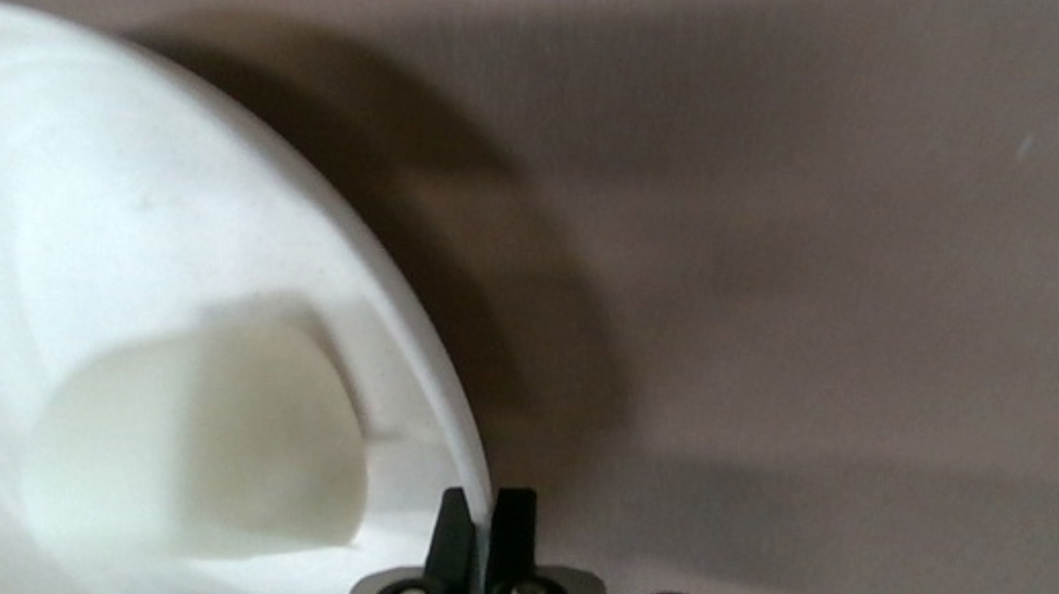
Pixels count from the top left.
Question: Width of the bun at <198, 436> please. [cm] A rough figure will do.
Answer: 5 cm

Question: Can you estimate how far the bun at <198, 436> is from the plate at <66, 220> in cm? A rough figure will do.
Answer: 7 cm

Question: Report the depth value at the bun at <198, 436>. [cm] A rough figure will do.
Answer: 18 cm

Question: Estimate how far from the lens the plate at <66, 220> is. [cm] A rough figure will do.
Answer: 20 cm

